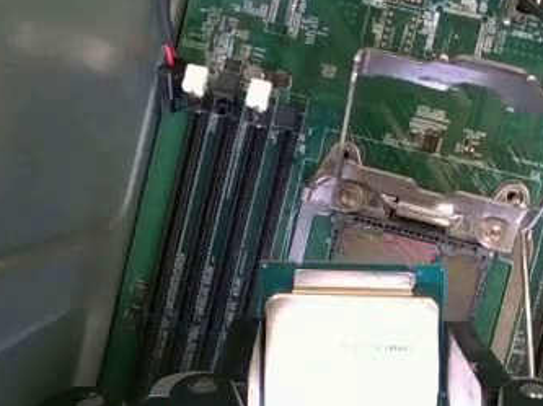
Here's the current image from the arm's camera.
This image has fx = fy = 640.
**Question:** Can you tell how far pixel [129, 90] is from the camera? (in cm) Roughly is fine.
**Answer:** About 19 cm

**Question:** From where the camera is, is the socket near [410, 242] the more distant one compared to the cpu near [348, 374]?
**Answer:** Yes

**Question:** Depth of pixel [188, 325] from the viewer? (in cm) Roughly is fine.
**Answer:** About 22 cm

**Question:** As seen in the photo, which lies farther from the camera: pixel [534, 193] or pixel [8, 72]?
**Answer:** Pixel [534, 193]

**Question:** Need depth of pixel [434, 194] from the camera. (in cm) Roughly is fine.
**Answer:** About 20 cm

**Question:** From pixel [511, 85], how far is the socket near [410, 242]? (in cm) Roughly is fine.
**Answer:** About 7 cm

